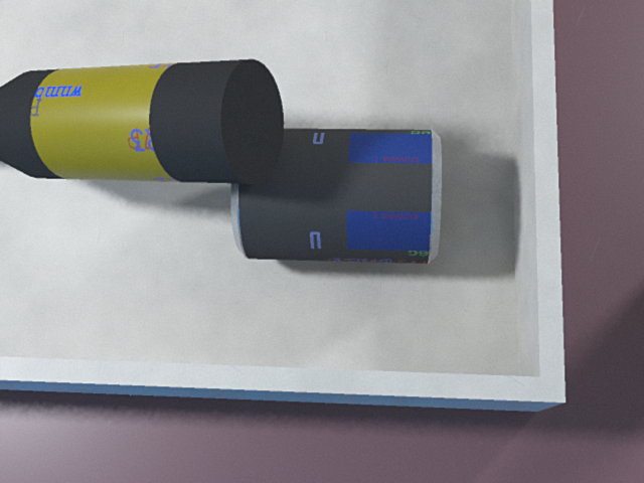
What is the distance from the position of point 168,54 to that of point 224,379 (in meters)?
0.236

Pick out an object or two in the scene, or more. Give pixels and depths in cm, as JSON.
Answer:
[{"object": "can", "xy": [344, 198], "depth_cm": 41.5}]

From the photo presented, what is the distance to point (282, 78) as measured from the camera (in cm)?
51.4

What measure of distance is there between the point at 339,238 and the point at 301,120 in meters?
0.113

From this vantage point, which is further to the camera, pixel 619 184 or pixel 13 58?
pixel 13 58

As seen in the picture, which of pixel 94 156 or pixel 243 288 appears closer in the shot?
pixel 94 156

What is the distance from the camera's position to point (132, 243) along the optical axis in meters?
0.494

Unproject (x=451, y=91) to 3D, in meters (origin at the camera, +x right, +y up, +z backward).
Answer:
(0.081, 0.094, -0.503)

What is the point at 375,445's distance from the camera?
1.488 feet

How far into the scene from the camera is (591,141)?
49.0cm

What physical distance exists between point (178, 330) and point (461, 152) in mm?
202

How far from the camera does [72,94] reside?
0.403 metres

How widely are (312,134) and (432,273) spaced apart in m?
0.111

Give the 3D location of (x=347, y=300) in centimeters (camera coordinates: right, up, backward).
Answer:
(1.5, -3.5, -47.3)

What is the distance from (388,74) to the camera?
1.670 ft

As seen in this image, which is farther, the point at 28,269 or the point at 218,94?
the point at 28,269

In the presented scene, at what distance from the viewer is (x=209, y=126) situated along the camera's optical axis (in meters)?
0.366

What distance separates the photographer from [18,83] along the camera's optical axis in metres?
0.425
